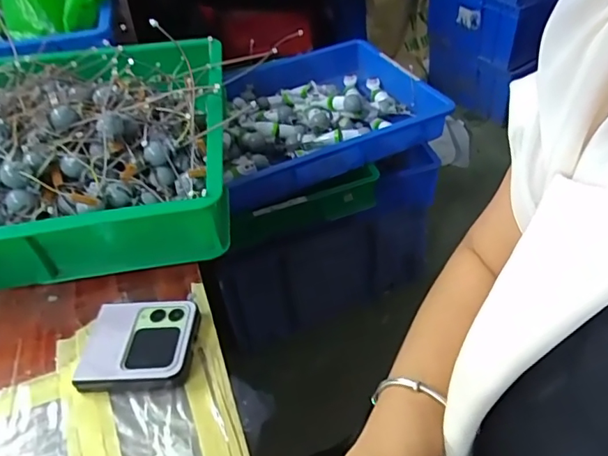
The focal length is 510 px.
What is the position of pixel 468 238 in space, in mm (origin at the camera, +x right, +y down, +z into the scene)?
(133, 9, 404)

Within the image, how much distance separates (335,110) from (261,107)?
168mm

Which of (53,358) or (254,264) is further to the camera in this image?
(254,264)

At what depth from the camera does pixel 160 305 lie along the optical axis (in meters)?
0.468

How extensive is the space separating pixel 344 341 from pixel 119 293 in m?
0.830

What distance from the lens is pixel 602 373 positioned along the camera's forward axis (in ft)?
0.681

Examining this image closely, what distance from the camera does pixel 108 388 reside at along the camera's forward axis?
42.7 centimetres

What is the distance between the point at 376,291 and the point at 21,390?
934 millimetres

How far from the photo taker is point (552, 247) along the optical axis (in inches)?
9.03

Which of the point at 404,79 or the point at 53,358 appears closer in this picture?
the point at 53,358

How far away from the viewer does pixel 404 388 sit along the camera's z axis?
1.016 ft

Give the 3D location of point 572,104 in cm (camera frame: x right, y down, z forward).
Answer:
(13.5, -6.2, 24.4)

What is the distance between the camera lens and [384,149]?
0.968 m

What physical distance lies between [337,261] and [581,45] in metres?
0.971

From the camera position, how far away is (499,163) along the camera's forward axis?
191.7 centimetres

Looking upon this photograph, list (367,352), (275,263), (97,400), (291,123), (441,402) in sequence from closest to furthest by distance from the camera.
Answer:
1. (441,402)
2. (97,400)
3. (291,123)
4. (275,263)
5. (367,352)

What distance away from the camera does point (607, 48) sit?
227 millimetres

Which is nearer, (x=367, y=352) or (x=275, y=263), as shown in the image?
(x=275, y=263)

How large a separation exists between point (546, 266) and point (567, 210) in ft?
0.089

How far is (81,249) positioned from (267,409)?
1.524ft

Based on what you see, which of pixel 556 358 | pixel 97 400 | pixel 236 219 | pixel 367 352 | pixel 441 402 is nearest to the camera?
pixel 556 358

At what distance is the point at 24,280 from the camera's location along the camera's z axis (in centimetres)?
52.8

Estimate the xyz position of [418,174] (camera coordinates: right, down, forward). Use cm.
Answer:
(24.9, -11.6, 108.5)
